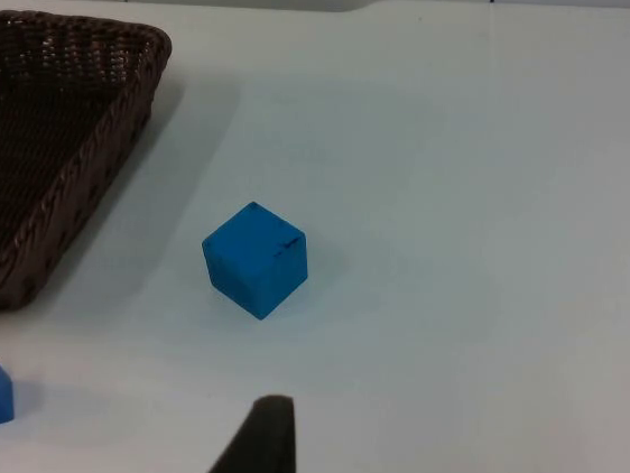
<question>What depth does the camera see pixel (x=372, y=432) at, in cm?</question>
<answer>41.0 cm</answer>
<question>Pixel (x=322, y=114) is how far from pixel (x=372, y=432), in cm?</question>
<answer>30.6 cm</answer>
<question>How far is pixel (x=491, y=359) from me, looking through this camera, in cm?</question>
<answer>44.1 cm</answer>
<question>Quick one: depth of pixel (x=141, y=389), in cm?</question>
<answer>43.5 cm</answer>
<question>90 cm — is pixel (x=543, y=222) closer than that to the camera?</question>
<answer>yep</answer>
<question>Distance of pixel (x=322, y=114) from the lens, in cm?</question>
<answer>61.3 cm</answer>
